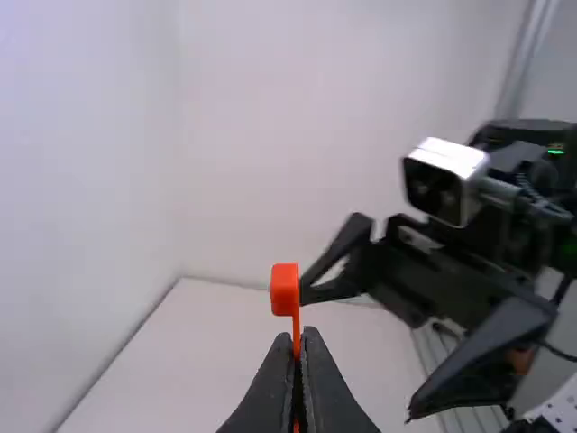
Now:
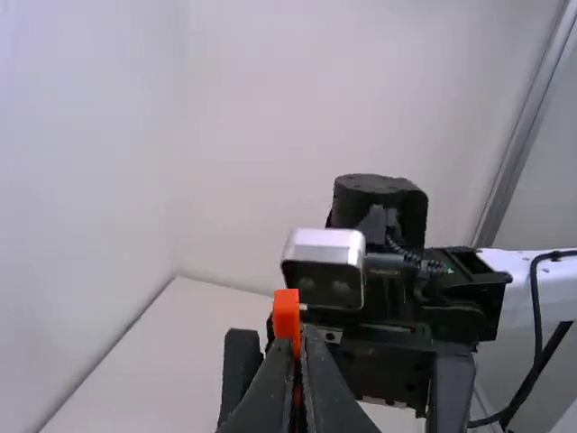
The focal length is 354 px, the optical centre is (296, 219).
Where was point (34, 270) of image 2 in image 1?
[45, 276]
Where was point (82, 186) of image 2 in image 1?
[84, 195]
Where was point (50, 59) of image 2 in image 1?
[47, 79]
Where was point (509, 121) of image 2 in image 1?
[492, 107]
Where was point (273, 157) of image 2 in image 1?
[266, 157]
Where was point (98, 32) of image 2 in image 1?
[90, 49]
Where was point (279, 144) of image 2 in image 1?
[271, 144]
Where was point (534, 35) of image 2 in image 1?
[509, 23]
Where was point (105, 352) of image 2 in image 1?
[116, 353]
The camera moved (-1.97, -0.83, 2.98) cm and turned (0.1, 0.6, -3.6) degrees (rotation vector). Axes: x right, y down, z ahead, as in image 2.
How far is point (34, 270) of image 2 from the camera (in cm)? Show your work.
Same point in image 1: (45, 276)
Lens distortion: small
With the camera's turn undone = (45, 276) rotated by (-0.1, -0.6, 3.6) degrees = (36, 261)
Shift in y = 261 - 270 = -9 px, too small to triangulate
Estimated depth ≈ 50.0 cm
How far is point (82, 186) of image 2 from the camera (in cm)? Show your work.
Same point in image 1: (84, 195)
Lens distortion: small
With the camera's turn undone = (84, 195) rotated by (-0.1, -0.6, 3.6) degrees = (81, 182)
Shift in y = 182 - 186 = -4 px, too small to triangulate
Estimated depth ≈ 57.1 cm
